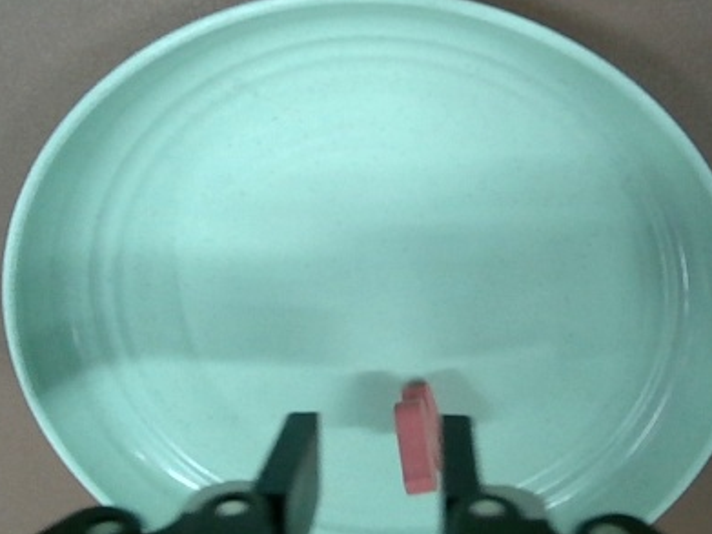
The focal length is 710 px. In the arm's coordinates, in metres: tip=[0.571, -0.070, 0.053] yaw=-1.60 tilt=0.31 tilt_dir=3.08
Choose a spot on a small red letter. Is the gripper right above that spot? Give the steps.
Small red letter: pixel (417, 436)
Going straight down, the gripper lands at: (390, 345)
Error right in the picture ≈ 0.008 m
Error up in the picture ≈ -0.016 m
Picture right, in the arm's axes = (cos(yaw), sin(yaw)) = (cos(-1.60), sin(-1.60)) = (-0.029, -1.000)
Picture up, in the arm's axes = (-sin(yaw), cos(yaw)) = (1.000, -0.029)
Move = error right · picture right + error up · picture up = 0.008 · (-0.029, -1.000) + (-0.016) · (1.000, -0.029) = (-0.016, -0.008) m
New position = tip + move = (0.571, -0.070) + (-0.016, -0.008) = (0.555, -0.078) m
Length of the move = √((-0.016)² + (-0.008)²) = 0.018 m
Lined up (within 0.02 m)? 0.018 < 0.02, so yes
